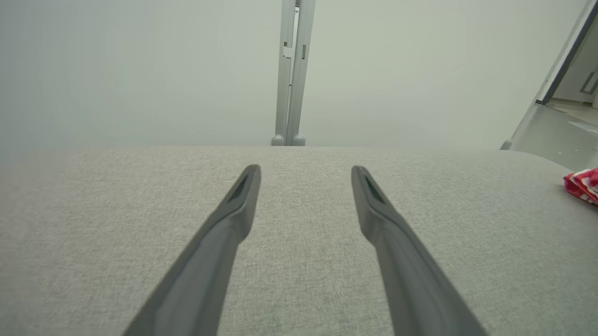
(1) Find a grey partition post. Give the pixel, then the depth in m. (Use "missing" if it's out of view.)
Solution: (x=291, y=70), 0.61 metres
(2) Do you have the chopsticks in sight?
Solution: nope
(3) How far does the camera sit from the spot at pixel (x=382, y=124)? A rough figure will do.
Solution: 0.76 metres, roughly.
